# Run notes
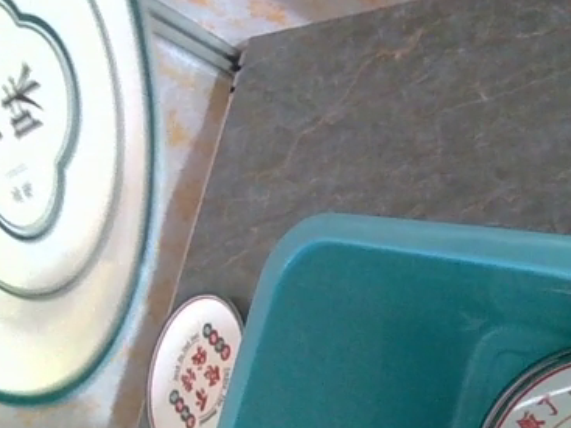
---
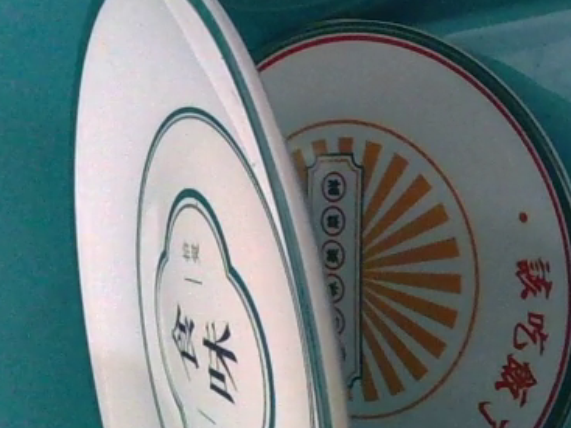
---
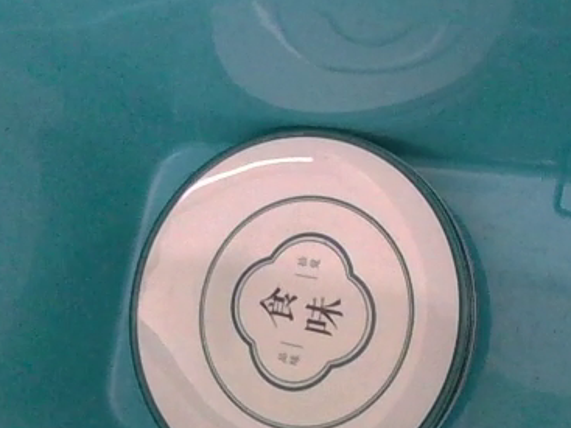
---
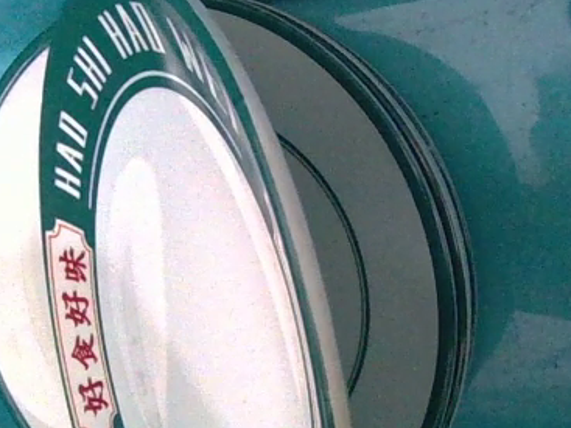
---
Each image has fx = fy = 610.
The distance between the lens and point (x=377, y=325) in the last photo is 160 millimetres.
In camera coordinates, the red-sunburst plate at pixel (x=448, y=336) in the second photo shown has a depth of 196 millimetres.
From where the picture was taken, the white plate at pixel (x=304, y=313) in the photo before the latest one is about 303 millimetres away.
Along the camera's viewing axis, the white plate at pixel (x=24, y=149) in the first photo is 194 millimetres out.
